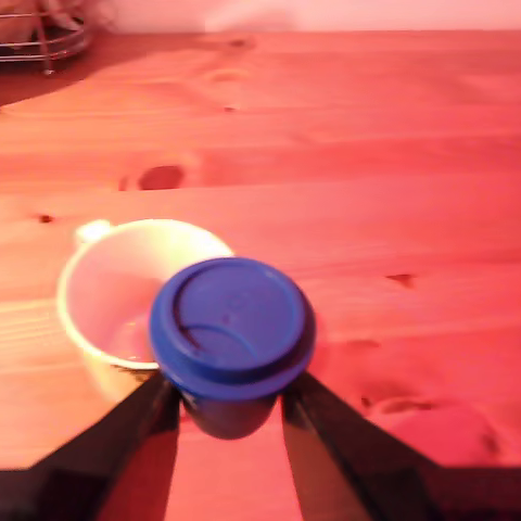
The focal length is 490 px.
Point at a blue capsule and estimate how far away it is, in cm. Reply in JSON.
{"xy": [233, 332], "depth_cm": 9.5}
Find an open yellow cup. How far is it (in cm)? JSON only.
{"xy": [118, 299], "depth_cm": 27.2}
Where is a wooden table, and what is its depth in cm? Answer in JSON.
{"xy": [423, 162], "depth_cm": 40.3}
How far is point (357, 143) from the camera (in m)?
0.414
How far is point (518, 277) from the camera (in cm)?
33.4
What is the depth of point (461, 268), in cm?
33.7
